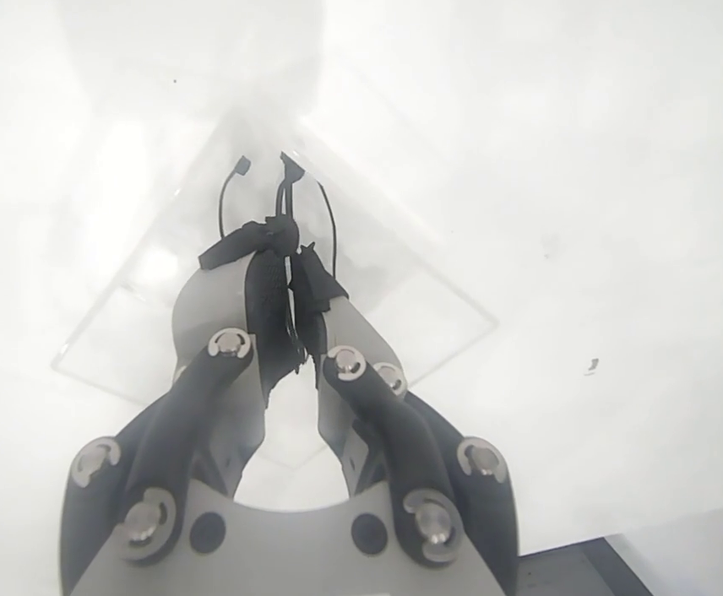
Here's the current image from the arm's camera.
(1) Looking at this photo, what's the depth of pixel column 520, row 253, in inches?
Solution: 6.3 in
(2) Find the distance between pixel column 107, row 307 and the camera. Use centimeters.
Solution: 13.8 cm
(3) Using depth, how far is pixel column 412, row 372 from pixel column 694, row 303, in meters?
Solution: 0.124 m
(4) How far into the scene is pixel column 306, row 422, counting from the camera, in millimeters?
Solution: 204 mm
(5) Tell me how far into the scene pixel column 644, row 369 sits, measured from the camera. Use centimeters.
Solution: 22.0 cm
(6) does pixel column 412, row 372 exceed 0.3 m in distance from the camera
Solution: No
